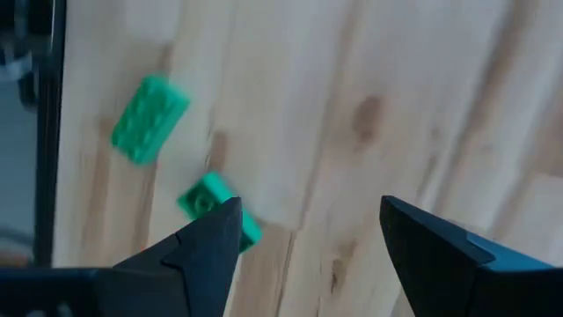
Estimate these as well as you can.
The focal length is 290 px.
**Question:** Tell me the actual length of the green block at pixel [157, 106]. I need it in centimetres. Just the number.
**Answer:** 6.5

